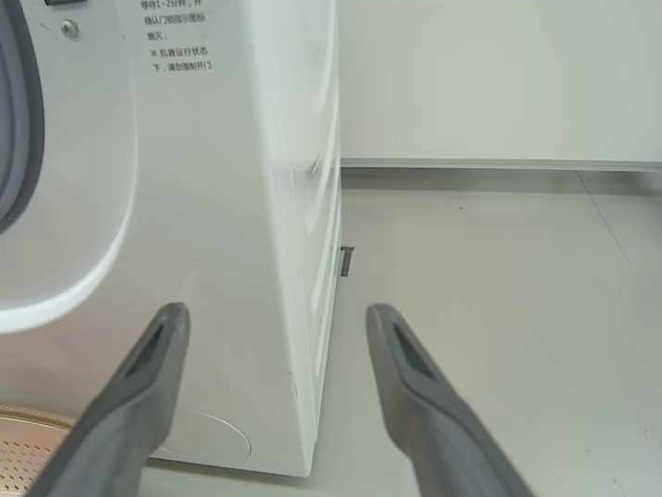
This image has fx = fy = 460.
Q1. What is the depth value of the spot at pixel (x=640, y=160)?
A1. 34.2 inches

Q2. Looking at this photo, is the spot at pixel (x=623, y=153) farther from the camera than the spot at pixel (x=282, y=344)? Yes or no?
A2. yes

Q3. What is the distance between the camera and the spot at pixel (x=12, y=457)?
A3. 15.6 inches

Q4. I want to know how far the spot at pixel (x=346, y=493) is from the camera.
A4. 17.9 inches

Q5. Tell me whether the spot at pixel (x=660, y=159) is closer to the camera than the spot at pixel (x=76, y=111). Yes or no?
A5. no

